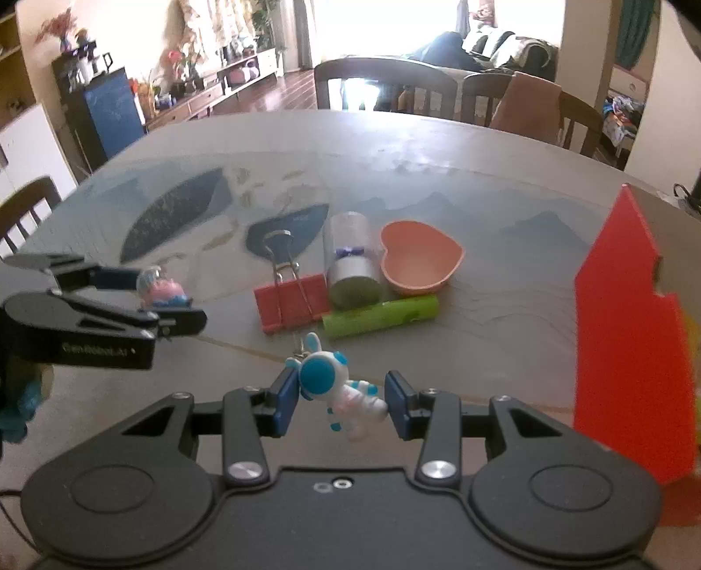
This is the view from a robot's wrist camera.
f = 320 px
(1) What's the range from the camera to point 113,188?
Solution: 408 millimetres
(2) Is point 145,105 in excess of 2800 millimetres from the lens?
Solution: No
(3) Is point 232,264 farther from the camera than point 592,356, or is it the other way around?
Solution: Point 232,264
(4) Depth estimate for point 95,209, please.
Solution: 371 millimetres
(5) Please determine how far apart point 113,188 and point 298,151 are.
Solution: 307 millimetres
